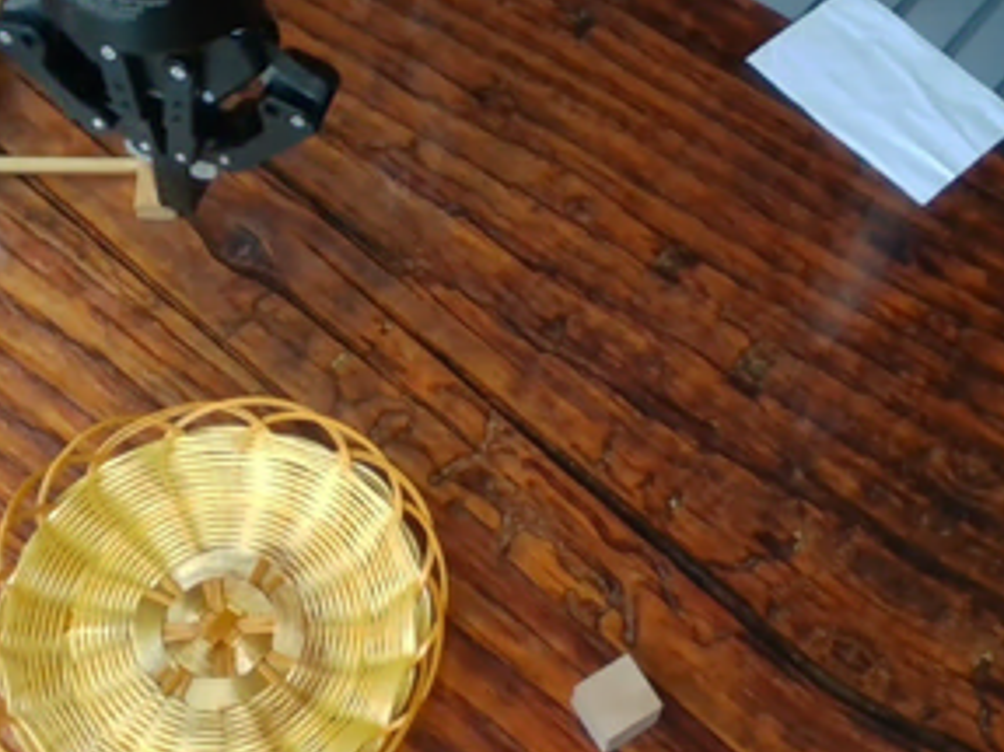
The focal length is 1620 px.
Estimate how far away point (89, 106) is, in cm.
60.3
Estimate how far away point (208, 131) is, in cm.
61.1
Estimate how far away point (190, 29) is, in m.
0.525
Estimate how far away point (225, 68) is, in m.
0.564
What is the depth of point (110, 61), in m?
0.565
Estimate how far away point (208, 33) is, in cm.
53.0
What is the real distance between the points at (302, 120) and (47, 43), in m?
0.098
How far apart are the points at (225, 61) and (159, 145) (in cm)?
6.7
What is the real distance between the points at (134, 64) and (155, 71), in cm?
0.8
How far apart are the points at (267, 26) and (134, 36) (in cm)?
5.7
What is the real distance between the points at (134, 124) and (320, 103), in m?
0.080
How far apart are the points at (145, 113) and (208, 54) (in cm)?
4.6
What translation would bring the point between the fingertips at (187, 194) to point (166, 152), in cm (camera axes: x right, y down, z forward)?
-0.1, -1.4, -3.4
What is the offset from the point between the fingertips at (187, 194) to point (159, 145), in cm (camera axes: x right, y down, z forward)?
-0.1, -1.6, -4.5
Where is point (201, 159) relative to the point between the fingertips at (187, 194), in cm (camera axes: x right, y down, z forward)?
1.5, -1.0, -4.4
